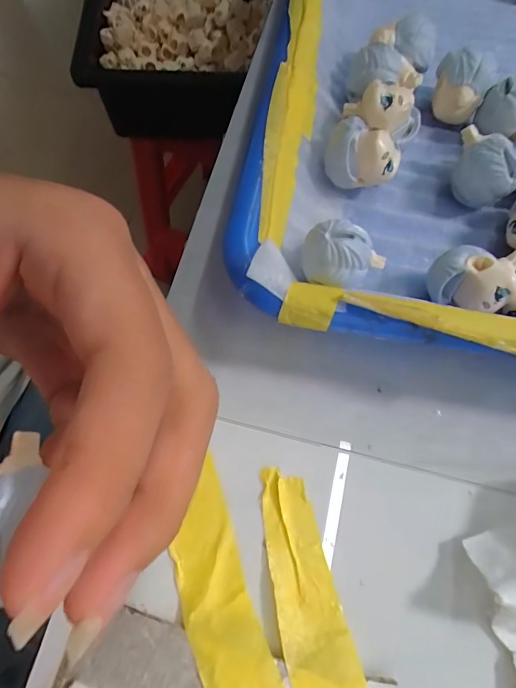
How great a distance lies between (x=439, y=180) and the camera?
0.555 feet

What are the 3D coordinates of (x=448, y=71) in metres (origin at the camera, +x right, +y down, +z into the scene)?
(0.079, -0.113, 0.167)

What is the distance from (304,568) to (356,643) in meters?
0.024

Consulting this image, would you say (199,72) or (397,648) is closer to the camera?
(397,648)

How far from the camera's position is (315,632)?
0.117 meters

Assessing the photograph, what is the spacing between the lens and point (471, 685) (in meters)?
0.115

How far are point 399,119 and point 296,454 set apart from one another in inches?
5.18

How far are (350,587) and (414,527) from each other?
0.028 metres

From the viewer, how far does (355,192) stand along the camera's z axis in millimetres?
163

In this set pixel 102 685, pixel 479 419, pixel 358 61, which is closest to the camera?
pixel 102 685

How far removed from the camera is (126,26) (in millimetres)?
442

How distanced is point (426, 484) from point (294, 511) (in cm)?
4.5

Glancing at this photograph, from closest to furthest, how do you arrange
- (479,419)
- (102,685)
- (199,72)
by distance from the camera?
(102,685) → (479,419) → (199,72)

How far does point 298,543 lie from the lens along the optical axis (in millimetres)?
126

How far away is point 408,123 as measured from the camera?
160mm

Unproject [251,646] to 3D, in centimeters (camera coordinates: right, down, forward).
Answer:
(-0.2, 8.5, 11.4)

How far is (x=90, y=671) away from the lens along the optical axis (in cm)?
11.1

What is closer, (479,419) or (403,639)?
(403,639)

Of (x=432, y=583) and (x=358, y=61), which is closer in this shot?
(x=432, y=583)

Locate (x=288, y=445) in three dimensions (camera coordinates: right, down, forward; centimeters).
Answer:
(1.0, 3.4, 13.6)

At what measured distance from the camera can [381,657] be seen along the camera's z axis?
0.117 m

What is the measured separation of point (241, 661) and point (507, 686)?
0.253ft

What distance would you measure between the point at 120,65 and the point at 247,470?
18.76 inches
